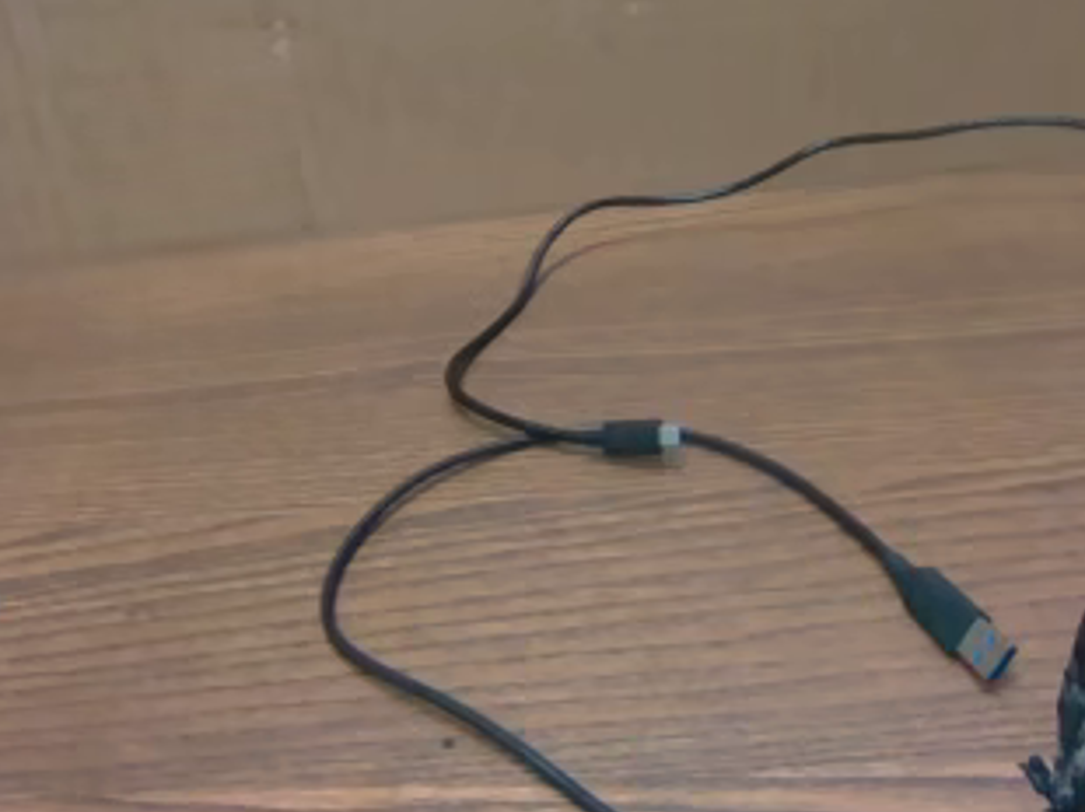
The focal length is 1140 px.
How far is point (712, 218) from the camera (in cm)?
60.6
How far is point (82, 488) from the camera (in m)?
0.457
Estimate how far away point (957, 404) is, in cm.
42.7
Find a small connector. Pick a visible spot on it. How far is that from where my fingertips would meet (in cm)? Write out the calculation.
Where the fingertips would meet: pixel (512, 656), depth ≈ 9.5 cm
Small connector: pixel (950, 614), depth ≈ 32.6 cm
Ahead = object depth - fingertip depth = 32.6 - 9.5 = 23.1 cm
Right of the fingertips ≈ 12.6 cm
Down from the fingertips ≈ 7.3 cm
Total distance = sqrt(ahead^2 + right^2 + down^2) = sqrt(23.1^2 + 12.6^2 + 7.3^2) = 27.3 cm
